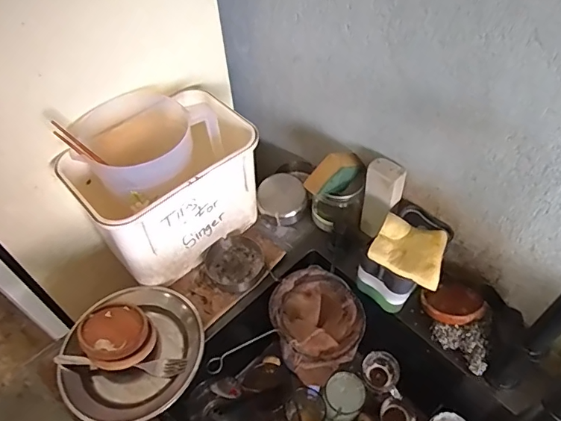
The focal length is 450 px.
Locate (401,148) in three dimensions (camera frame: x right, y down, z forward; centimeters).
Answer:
(18.7, -9.5, 69.5)

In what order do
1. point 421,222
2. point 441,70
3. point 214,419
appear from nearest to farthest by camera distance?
point 441,70, point 421,222, point 214,419

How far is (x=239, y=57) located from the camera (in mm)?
895

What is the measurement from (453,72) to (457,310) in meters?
0.360

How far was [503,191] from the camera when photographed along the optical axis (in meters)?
0.597

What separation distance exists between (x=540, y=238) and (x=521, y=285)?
11.0cm

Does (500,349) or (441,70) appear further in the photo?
(500,349)

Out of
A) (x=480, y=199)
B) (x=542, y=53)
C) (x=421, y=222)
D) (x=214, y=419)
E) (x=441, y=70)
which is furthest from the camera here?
(x=214, y=419)

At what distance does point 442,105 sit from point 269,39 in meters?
0.352

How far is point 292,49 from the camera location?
0.771 m

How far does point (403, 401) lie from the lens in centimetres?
80.5

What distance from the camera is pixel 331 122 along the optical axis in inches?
31.51

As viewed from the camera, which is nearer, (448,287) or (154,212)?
(154,212)

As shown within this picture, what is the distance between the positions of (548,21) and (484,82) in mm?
94

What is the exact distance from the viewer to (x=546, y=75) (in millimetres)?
468

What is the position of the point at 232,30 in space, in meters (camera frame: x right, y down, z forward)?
(-0.091, -0.337, 0.846)

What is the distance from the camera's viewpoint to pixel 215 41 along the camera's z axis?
77.5 centimetres

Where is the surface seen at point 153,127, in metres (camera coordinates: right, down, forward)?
(-0.211, -0.138, 0.747)

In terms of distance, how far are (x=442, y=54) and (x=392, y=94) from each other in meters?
0.112

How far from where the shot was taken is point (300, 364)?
0.680m

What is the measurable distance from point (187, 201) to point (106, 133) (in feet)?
0.586

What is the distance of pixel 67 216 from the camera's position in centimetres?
77.9

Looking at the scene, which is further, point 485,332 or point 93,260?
point 93,260
